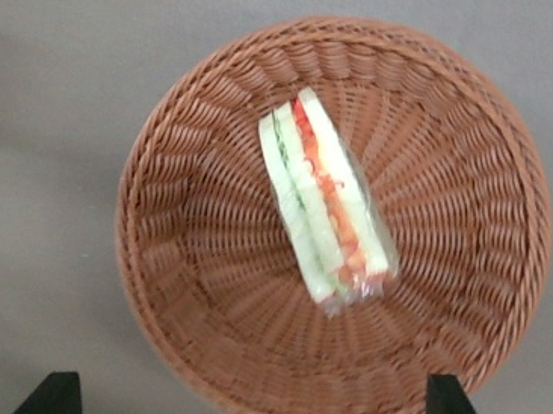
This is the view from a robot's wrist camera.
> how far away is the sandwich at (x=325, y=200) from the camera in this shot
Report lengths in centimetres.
34.5 centimetres
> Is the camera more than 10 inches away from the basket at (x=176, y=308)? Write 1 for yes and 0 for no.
1
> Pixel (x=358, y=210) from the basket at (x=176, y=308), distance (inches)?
6.7 inches
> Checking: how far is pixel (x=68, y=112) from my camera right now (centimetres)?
45.0 centimetres
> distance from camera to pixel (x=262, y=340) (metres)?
0.457 metres
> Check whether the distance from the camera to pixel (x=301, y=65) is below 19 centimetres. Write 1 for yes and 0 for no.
0
